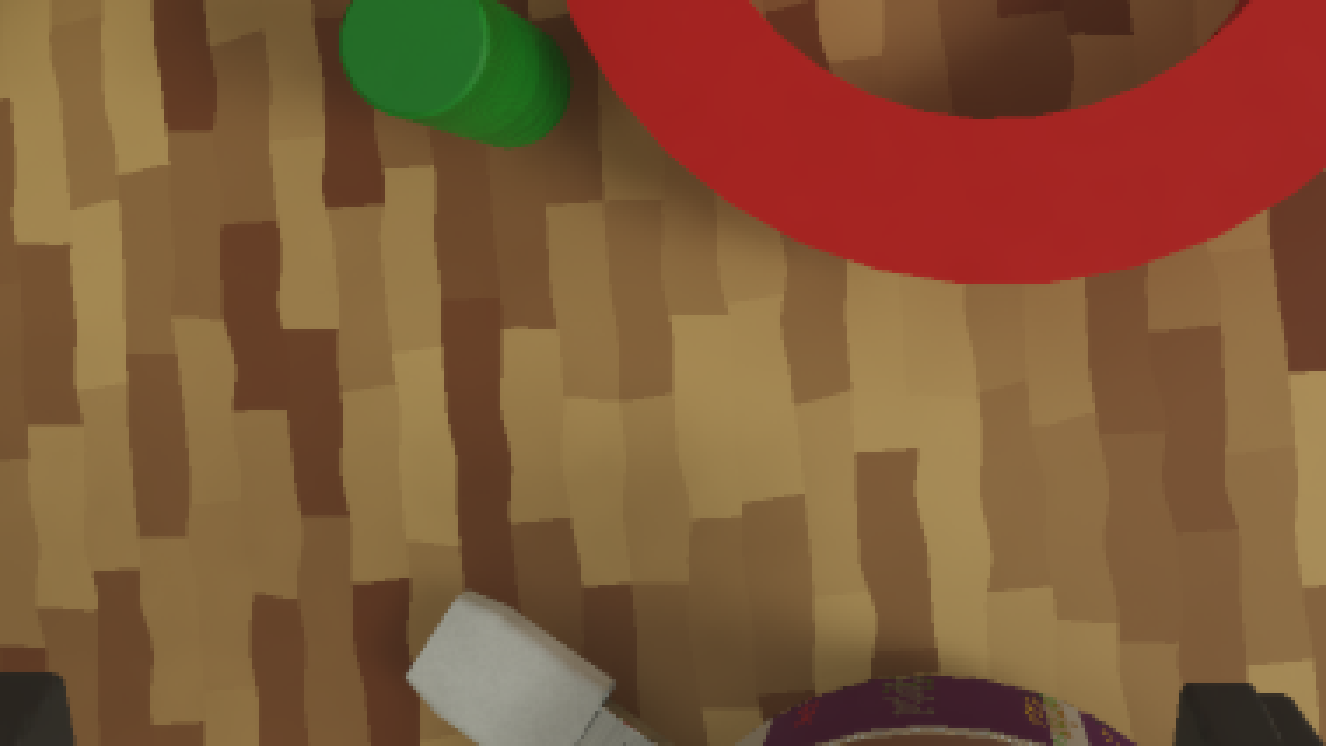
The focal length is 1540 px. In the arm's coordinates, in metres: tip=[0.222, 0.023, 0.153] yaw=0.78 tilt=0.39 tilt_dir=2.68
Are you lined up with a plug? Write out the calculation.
Plug: pixel (537, 705)
Where the gripper would land: (714, 606)
Error right in the image ≈ -0.023 m
Error up in the image ≈ -0.013 m
Image right, in the arm's axes = (cos(yaw), sin(yaw)) = (cos(0.78), sin(0.78)) = (0.711, 0.703)
Image up, in the arm's axes = (-sin(yaw), cos(yaw)) = (-0.703, 0.711)
Move = error right × image right + error up × image up = -0.023 × (0.711, 0.703) + (-0.013) × (-0.703, 0.711) = (-0.007, -0.025) m
New position = tip + move = (0.222, 0.023) + (-0.007, -0.025) = (0.215, -0.002) m
Length of the move = √((-0.007)² + (-0.025)²) = 0.026 m
Lined up (within 0.02 m)? 0.026 ≥ 0.02, so no
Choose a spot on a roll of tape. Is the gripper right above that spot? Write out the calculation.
Roll of tape: pixel (1072, 183)
Where the gripper would land: (714, 606)
Error right in the image ≈ 0.047 m
Error up in the image ≈ 0.056 m
Image right, in the arm's axes = (cos(yaw), sin(yaw)) = (cos(0.78), sin(0.78)) = (0.711, 0.703)
Image up, in the arm's axes = (-sin(yaw), cos(yaw)) = (-0.703, 0.711)
Move = error right × image right + error up × image up = 0.047 × (0.711, 0.703) + 0.056 × (-0.703, 0.711) = (-0.006, 0.073) m
New position = tip + move = (0.222, 0.023) + (-0.006, 0.073) = (0.216, 0.096) m
Length of the move = √((-0.006)² + 0.073²) = 0.073 m
Lined up (within 0.02 m)? 0.073 ≥ 0.02, so no
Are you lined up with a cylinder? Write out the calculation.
Cylinder: pixel (453, 57)
Where the gripper would land: (714, 606)
Error right in the image ≈ -0.024 m
Error up in the image ≈ 0.070 m
Image right, in the arm's axes = (cos(yaw), sin(yaw)) = (cos(0.78), sin(0.78)) = (0.711, 0.703)
Image up, in the arm's axes = (-sin(yaw), cos(yaw)) = (-0.703, 0.711)
Move = error right × image right + error up × image up = -0.024 × (0.711, 0.703) + 0.070 × (-0.703, 0.711) = (-0.066, 0.033) m
New position = tip + move = (0.222, 0.023) + (-0.066, 0.033) = (0.156, 0.056) m
Length of the move = √((-0.066)² + 0.033²) = 0.074 m
Lined up (within 0.02 m)? 0.074 ≥ 0.02, so no
